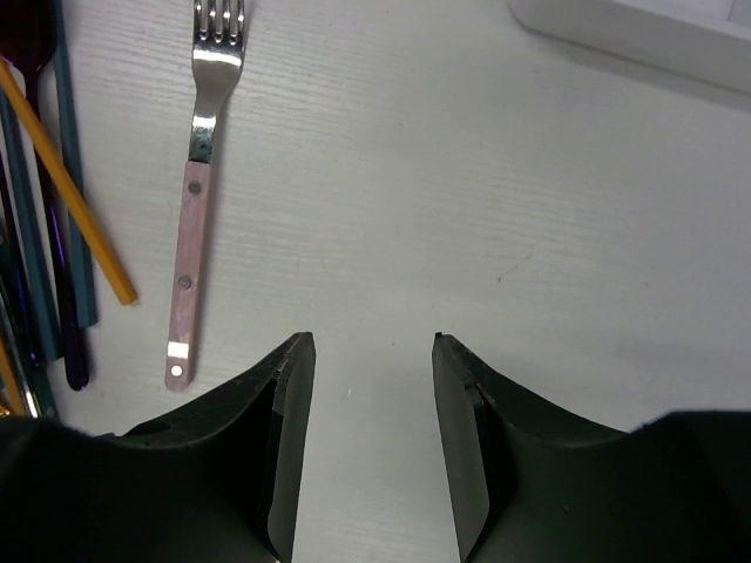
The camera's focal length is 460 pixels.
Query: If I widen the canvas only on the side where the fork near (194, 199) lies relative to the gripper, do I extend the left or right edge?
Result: Left
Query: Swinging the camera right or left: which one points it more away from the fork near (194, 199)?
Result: Right
